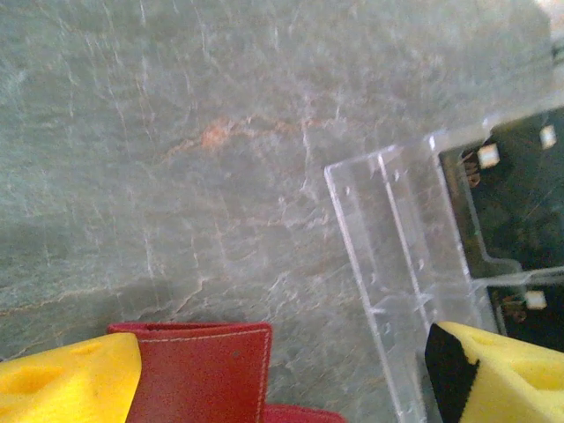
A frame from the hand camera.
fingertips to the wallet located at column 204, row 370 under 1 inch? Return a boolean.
false

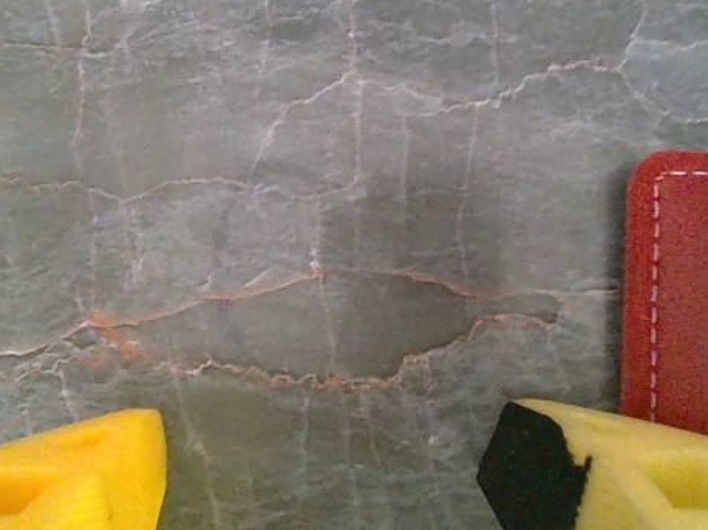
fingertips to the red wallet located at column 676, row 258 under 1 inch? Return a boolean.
false

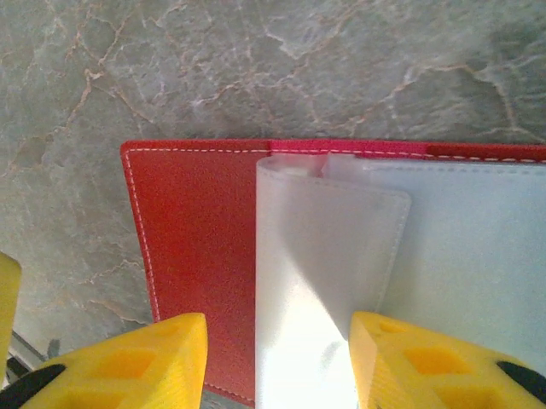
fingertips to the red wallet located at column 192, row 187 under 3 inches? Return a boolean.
true

